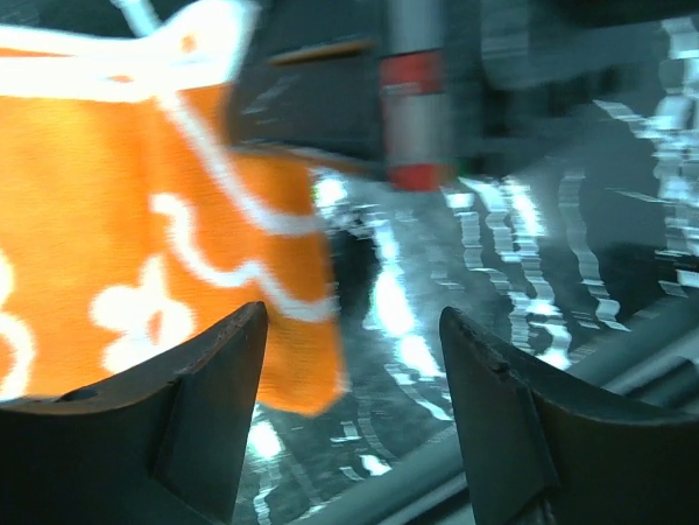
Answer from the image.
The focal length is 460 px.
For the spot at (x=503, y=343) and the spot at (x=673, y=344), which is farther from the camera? the spot at (x=673, y=344)
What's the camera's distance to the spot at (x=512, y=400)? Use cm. 8 cm
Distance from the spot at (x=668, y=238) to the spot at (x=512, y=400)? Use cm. 20 cm
